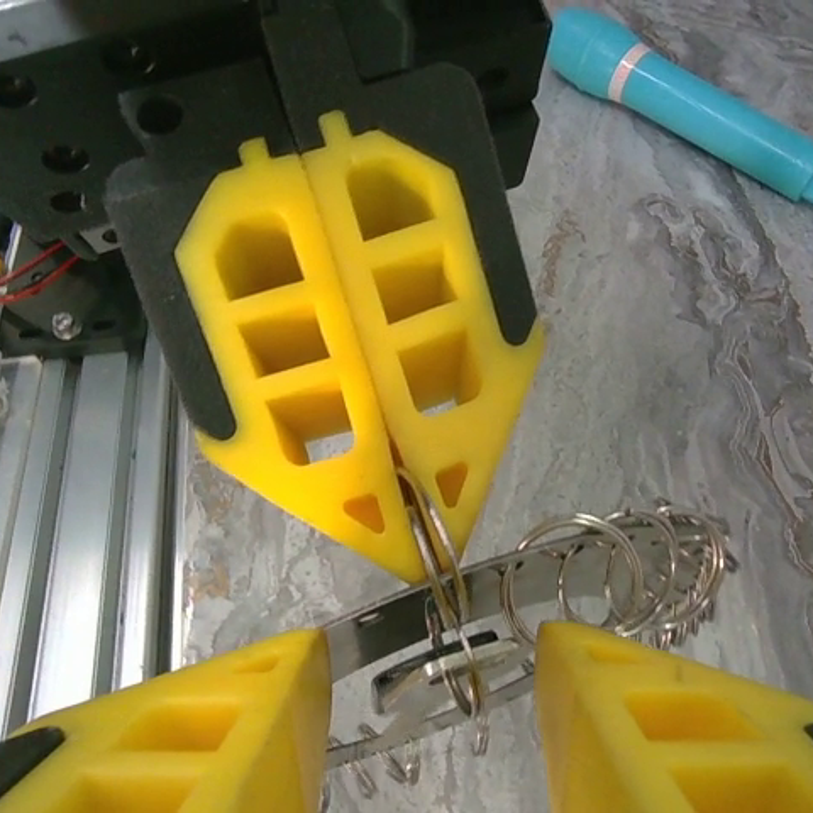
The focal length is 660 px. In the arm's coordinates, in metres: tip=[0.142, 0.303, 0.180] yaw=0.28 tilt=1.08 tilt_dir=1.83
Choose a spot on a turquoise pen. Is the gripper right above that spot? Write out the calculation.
Turquoise pen: at (597, 51)
Going straight down, the gripper lands at: (417, 794)
Offset right in the picture: about 0.119 m
Offset up in the picture: about 0.412 m
Picture right, in the arm's axes = (cos(yaw), sin(yaw)) = (cos(0.28), sin(0.28)) = (0.961, 0.276)
Picture up, in the arm's axes = (-sin(yaw), cos(yaw)) = (-0.276, 0.961)
Move = offset right * picture right + offset up * picture up = 0.119 * (0.961, 0.276) + 0.412 * (-0.276, 0.961) = (0.001, 0.429) m
New position = tip + move = (0.142, 0.303) + (0.001, 0.429) = (0.143, 0.732) m
Length of the move = sqrt(0.001^2 + 0.429^2) = 0.429 m
Lined up (within 0.02 m)? 0.429 >= 0.02, so no
